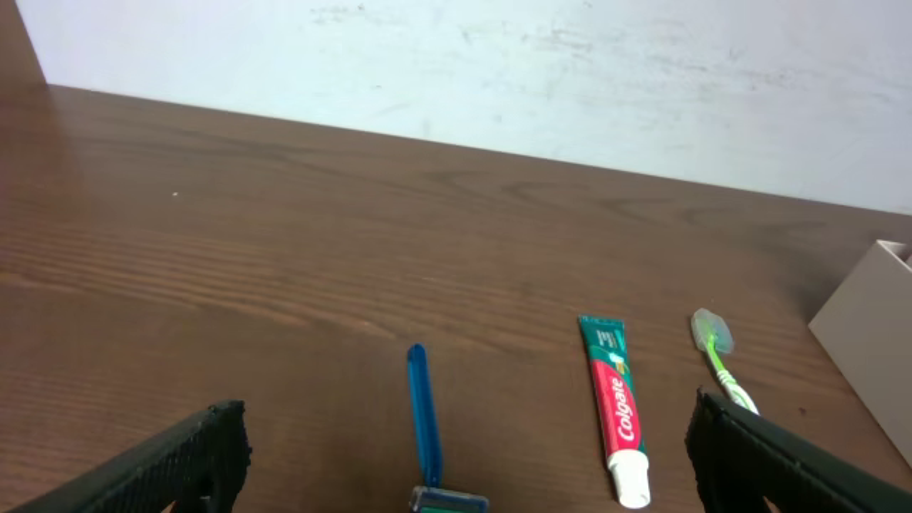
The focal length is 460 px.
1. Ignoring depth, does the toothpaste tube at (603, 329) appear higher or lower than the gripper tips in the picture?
higher
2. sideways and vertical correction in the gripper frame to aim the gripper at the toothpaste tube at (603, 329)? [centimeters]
right: 10.6 cm / down: 12.5 cm
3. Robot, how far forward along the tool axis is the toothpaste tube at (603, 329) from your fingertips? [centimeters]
21.2 cm
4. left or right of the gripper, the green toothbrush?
right
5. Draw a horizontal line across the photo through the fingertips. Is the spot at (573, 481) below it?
yes
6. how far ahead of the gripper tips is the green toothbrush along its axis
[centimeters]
21.4 cm
